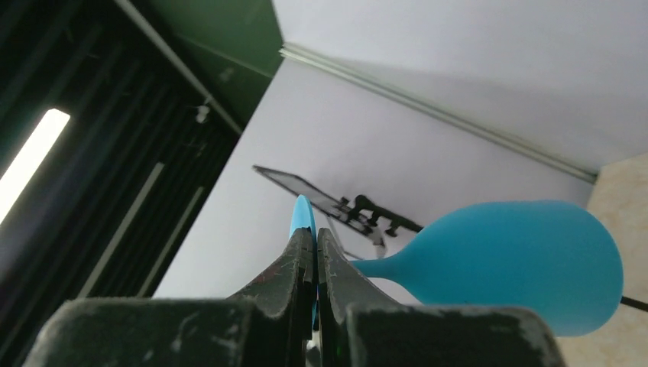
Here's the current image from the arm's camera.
Estimate the true distance between point 488,76 and point 170,103. Answer in a sentence.
Answer:
Taking depth into account, point 488,76 and point 170,103 are 6.7 feet apart.
What depth would a depth sensor at the camera report for point 170,103? Answer in a sentence.
Answer:
The distance from the camera to point 170,103 comes out to 7.2 feet.
Give the depth of point 488,76 relative to the camera. Answer in a sentence.
Answer:
Point 488,76 appears at a camera distance of 2.4 feet.
If I'm looking through this camera, how far away is point 147,280? Answer in a sentence.
Answer:
The camera is separated from point 147,280 by 9.4 feet.
